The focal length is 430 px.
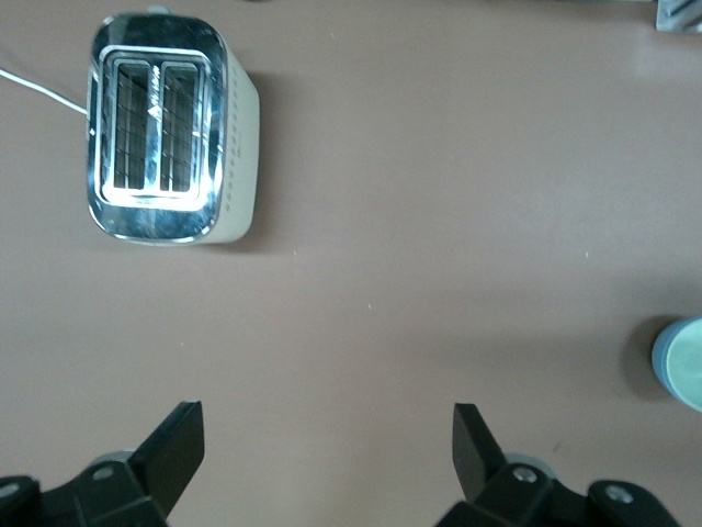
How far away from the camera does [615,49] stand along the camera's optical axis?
629 mm

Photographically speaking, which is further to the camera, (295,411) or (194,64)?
(295,411)

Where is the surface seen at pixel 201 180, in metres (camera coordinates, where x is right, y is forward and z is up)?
(-0.167, 0.463, 0.096)

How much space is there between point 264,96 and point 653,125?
0.58 meters

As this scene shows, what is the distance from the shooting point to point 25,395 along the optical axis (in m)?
0.66

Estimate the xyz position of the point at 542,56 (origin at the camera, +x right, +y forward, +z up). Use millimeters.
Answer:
(281, 629, 316)

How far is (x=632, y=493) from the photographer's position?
9.6 cm

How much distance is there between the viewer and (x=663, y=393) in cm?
65.2

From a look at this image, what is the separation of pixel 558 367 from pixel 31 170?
859 millimetres

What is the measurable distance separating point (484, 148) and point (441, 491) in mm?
531

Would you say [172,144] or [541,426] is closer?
[172,144]

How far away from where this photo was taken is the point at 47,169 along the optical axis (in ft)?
2.10

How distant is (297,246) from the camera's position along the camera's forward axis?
2.109 ft

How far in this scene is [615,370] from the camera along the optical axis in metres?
0.65

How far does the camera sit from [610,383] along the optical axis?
25.64 inches

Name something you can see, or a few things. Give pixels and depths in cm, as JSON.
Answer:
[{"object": "stacked bowls", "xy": [684, 363], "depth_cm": 61.0}]

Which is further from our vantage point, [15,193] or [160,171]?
[15,193]

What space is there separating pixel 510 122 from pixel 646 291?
1.087 ft
